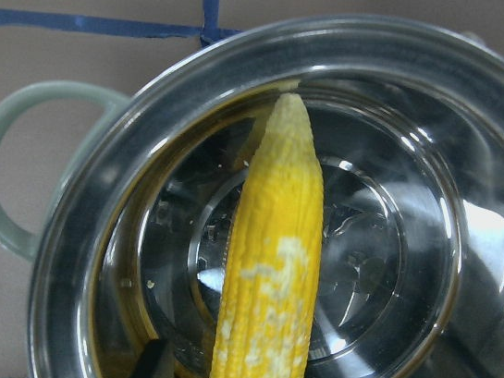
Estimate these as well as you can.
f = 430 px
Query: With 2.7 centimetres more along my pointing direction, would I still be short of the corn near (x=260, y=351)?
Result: Yes.
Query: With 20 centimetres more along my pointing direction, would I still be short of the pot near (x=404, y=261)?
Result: No.
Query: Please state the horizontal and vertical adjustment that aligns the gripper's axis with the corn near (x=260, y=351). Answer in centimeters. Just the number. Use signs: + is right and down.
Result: (-1.5, 2.8)
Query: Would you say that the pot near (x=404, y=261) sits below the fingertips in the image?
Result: No.
